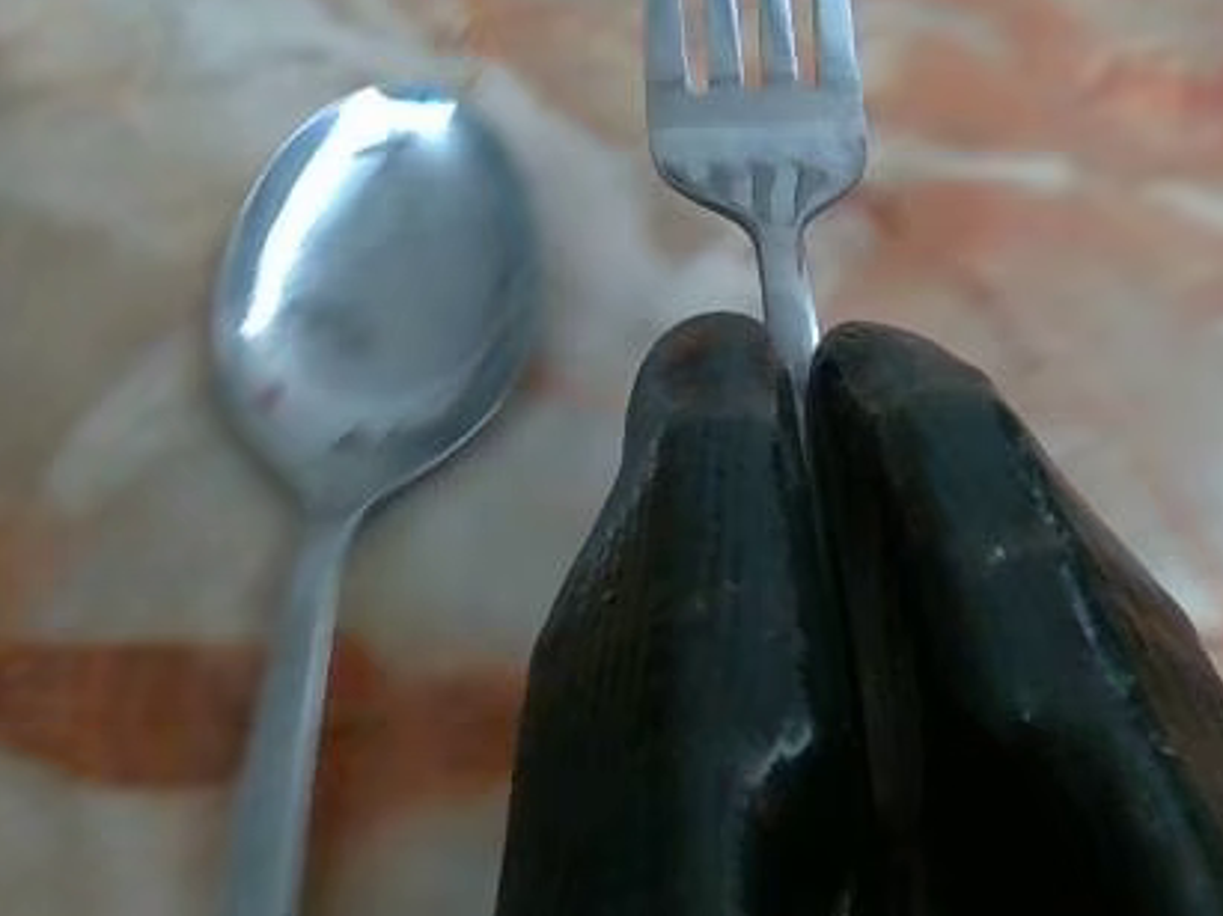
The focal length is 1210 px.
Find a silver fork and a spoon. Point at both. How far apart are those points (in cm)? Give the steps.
Silver fork: pixel (763, 153), depth ~ 13.4 cm
Spoon: pixel (379, 281), depth ~ 13.9 cm
Gap across the image ~ 4.6 cm
Depth gap = 13.9 - 13.4 = 0.5 cm
Total distance = sqrt(gap across the image**2 + depth gap**2) = sqrt(4.6**2 + 0.5**2) = 4.6 cm
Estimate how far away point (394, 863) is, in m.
0.111
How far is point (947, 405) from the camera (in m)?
0.075
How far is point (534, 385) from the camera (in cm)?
14.9
